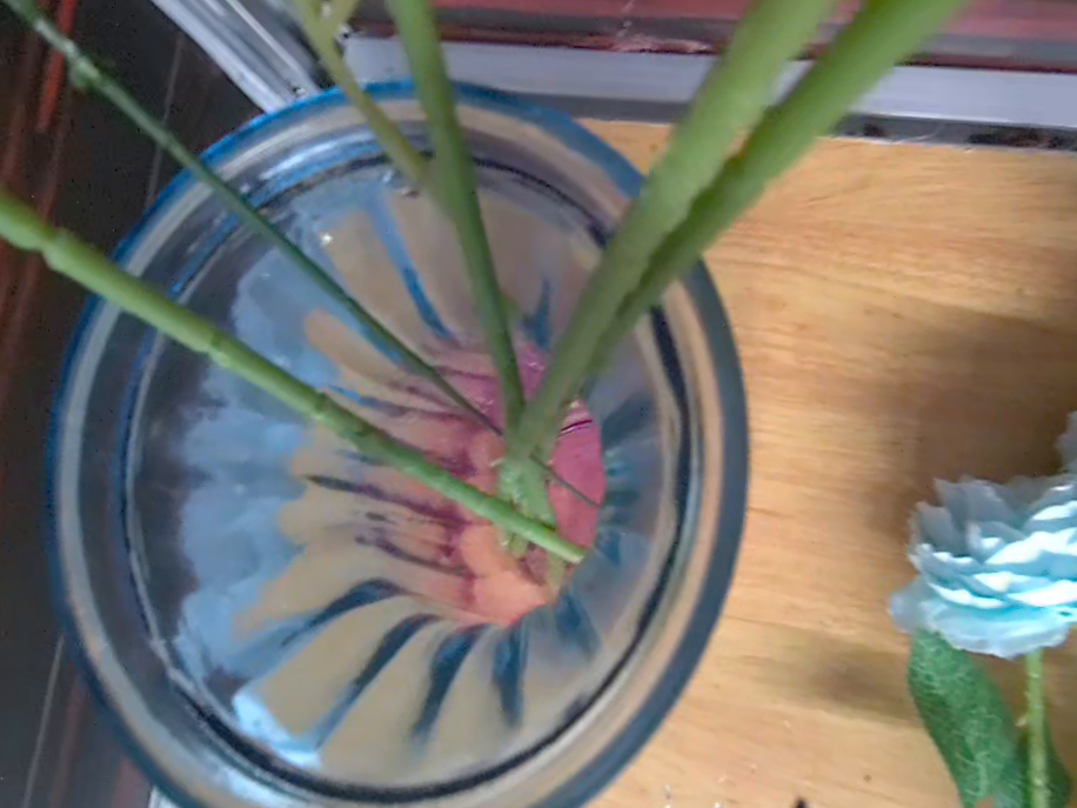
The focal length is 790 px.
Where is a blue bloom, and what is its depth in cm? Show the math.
Position in the image: (1038, 555)
Edges: (1023, 480), (1034, 649)
Apparent span = sqrt((1034 - 1023)^2 + (649 - 480)^2) = 169 px
True span: about 4.9 cm
Distance from the camera = focal length * true span / apparent span = 790 * 4.9 / 169 = 22.9 cm
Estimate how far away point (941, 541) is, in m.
0.249
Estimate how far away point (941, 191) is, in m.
0.302
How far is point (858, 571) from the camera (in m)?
0.292
